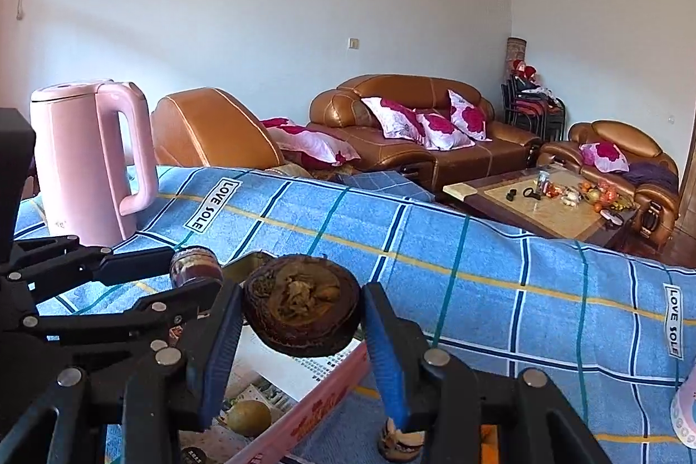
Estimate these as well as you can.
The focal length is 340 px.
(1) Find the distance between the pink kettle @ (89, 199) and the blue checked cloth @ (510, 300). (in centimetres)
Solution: 49.7
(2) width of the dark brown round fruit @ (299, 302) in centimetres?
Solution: 3.9
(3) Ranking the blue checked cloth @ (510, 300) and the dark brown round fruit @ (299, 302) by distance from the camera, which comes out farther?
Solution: blue checked cloth
